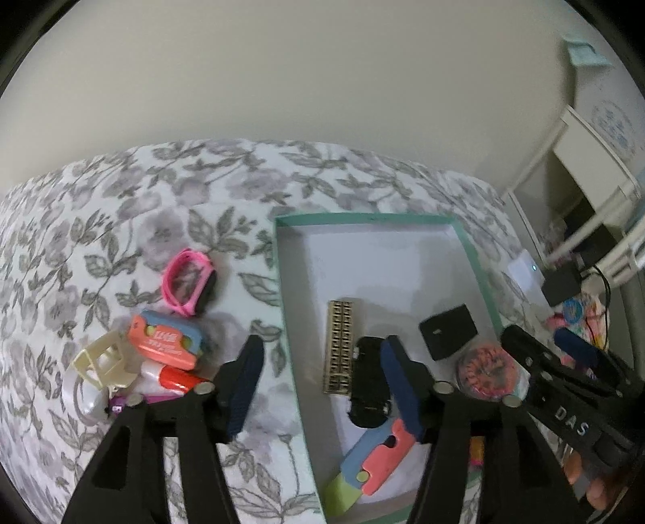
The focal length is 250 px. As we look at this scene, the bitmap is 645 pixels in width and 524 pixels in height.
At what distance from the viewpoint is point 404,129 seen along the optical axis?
0.345 meters

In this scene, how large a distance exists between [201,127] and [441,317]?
0.423m

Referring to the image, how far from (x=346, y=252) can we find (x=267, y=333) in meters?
0.117

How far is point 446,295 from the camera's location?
0.856ft

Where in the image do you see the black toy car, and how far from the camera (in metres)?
(369, 384), 0.178 metres

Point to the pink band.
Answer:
(189, 282)

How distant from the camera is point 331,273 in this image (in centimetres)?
24.7

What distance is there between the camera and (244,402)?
0.078m

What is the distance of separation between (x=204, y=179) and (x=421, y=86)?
34.8 centimetres

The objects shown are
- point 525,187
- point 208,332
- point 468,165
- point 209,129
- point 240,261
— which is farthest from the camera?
point 525,187

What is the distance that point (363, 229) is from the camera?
274 millimetres

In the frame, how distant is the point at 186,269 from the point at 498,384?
0.323 m

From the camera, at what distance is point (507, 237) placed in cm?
35.0

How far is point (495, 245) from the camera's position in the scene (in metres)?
0.328

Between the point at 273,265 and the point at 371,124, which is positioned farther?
the point at 371,124

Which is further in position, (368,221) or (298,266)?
(368,221)

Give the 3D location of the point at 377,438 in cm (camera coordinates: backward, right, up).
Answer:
(-16.5, 4.4, -12.9)

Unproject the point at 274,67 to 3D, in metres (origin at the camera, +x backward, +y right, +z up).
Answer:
(-0.249, -0.065, 0.292)

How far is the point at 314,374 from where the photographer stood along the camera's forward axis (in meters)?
0.200
